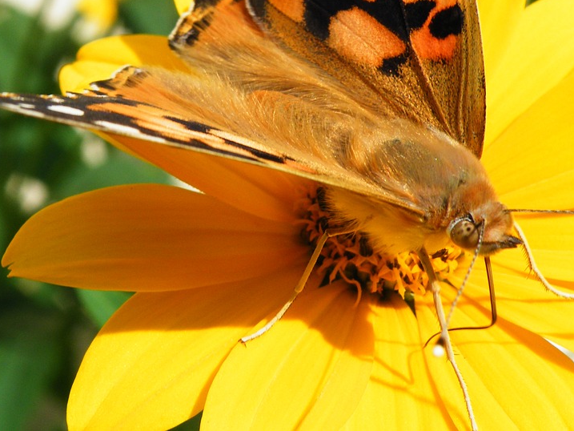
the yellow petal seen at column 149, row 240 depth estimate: 105mm
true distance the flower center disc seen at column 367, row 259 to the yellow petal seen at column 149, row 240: 19mm
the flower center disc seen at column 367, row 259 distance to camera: 113mm
